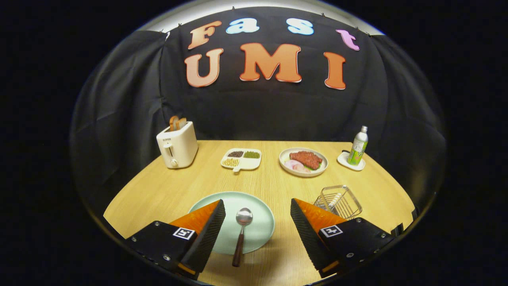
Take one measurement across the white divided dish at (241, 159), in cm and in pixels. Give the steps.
Physical size ~ 16.3 cm
Edge pixels: (221, 159), (260, 161)
Apparent size = sqrt((260 - 221)**2 + (161 - 159)**2) = 39 px
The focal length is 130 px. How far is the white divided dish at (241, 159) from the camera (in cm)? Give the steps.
Depth = focal length * physical size / apparent size = 130 * 16.3 / 39 = 54.3 cm
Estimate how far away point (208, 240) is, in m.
0.07
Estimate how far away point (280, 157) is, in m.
0.52
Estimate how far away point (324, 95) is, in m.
0.66
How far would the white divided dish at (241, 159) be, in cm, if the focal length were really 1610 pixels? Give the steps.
Depth = focal length * physical size / apparent size = 1610 * 16.3 / 39 = 672.9 cm
